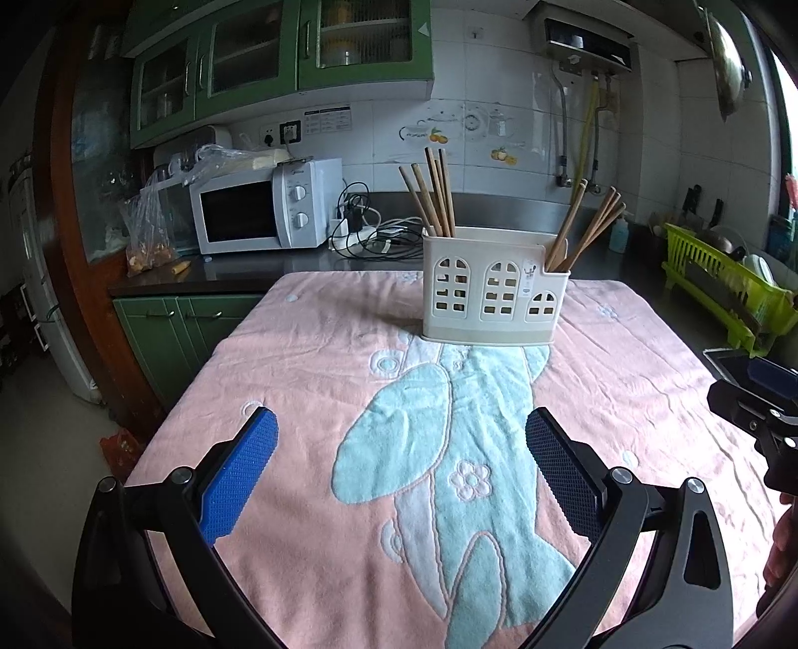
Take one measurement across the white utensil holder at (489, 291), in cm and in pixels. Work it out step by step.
True size ≈ 15.8 cm
Edges: (494, 345), (497, 229)
Size in pixels = √((497 − 494)² + (345 − 229)²) = 116 px
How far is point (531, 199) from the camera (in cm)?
103.6
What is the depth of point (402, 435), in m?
0.28
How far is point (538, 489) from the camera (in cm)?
21.9
